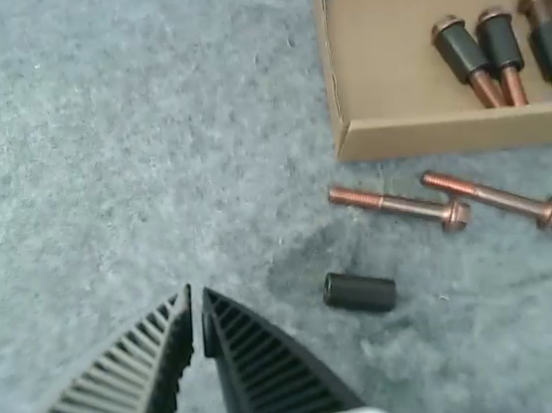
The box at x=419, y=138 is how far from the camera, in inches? Depth: 9 inches.
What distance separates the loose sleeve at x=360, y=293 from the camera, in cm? Roughly 21 centimetres from the viewpoint.
